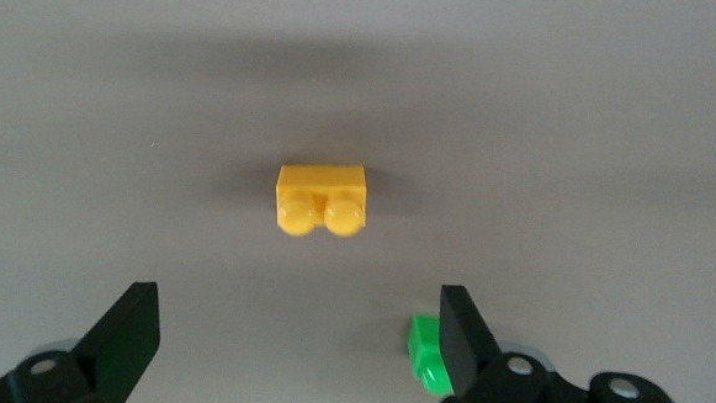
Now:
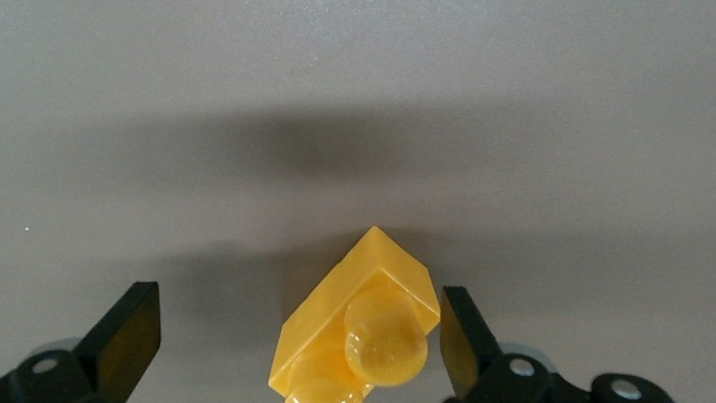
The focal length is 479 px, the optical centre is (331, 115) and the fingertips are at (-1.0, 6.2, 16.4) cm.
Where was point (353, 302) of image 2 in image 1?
[337, 198]
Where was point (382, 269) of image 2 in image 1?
[360, 189]
